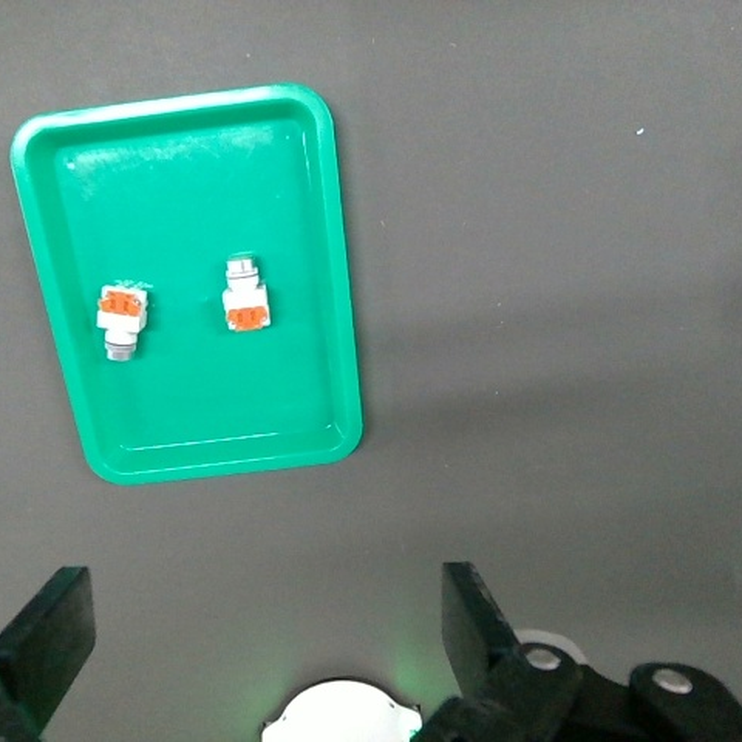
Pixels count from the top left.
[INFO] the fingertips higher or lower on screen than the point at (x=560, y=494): Lower.
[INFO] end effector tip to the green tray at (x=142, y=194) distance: 0.442m.
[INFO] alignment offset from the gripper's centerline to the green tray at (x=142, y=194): Left by 0.134m; up by 0.191m.
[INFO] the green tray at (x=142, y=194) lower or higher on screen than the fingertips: Higher.
